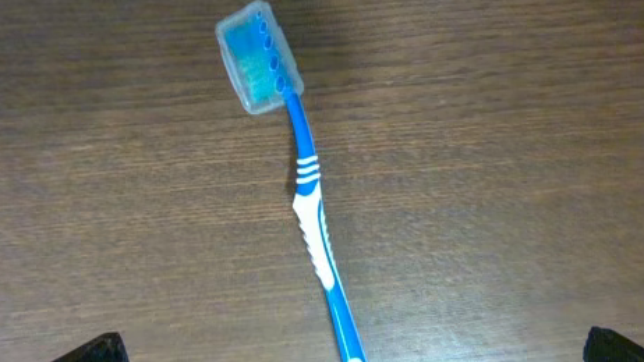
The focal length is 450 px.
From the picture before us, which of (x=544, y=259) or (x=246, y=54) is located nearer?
(x=246, y=54)

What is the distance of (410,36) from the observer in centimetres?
18.4

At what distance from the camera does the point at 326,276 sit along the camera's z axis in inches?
6.87

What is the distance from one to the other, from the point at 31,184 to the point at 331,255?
4.72 inches

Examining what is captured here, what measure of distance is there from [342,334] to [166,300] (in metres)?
0.072

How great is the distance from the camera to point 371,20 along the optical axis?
0.604 feet

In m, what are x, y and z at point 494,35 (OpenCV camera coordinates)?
(0.072, -0.060, 0.186)

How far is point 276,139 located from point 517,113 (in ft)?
0.331

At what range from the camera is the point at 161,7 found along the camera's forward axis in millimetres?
181

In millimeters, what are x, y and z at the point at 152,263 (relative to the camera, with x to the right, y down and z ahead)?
(-67, 33, 183)

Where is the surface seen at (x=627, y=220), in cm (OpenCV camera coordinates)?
(13.4, 1.7, 19.0)

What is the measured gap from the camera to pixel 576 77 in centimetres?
18.8

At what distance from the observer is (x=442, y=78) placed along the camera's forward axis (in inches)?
7.28

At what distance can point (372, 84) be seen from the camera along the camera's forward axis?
18.4 centimetres

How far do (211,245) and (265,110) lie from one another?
0.191 ft

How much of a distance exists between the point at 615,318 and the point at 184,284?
0.186 metres

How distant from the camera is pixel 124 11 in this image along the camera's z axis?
0.180 metres

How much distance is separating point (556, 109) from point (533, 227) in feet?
0.168

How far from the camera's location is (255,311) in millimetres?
185
